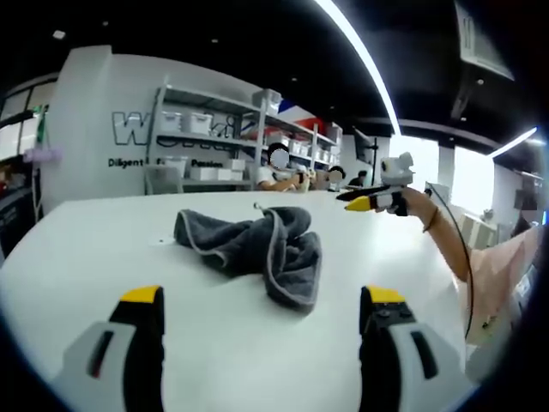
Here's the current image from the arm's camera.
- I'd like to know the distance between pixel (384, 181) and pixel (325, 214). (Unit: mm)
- 465 millimetres.
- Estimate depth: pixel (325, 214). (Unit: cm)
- 80.1 centimetres.
